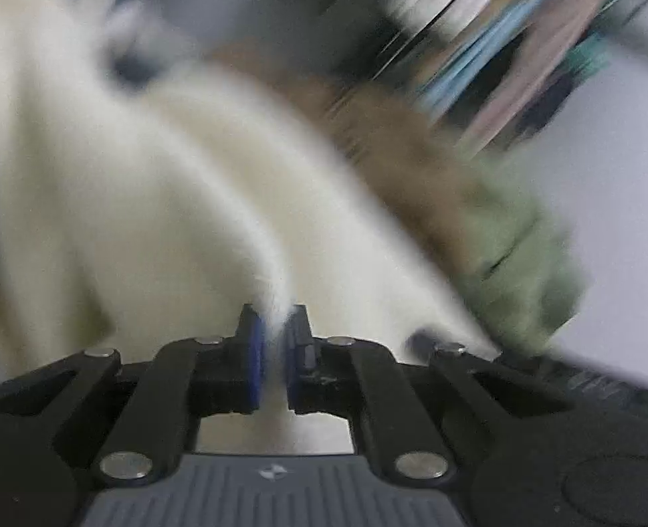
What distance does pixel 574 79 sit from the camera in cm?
197.9

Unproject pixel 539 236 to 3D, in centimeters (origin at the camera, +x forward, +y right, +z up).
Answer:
(91.4, 41.8, 4.3)

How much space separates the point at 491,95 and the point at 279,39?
109.9cm

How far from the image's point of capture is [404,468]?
0.07m

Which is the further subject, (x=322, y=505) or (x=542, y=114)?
(x=542, y=114)

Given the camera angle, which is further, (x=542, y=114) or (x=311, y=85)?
(x=542, y=114)

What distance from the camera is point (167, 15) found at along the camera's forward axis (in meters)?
2.16

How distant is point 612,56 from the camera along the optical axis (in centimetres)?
229.9

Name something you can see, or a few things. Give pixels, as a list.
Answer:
- cream fleece garment (143, 182)
- brown garment (384, 129)

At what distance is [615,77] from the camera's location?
2.26m

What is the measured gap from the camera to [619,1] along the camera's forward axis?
6.825ft

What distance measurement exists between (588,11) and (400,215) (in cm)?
170.1

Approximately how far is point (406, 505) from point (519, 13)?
2.06 m

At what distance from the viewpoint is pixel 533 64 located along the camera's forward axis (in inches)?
71.45

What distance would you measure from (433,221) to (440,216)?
0.047 ft

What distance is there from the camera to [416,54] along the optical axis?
177.2cm

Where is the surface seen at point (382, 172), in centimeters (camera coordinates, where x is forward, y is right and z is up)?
(64.5, 7.7, 11.7)

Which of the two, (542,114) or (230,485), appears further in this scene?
(542,114)
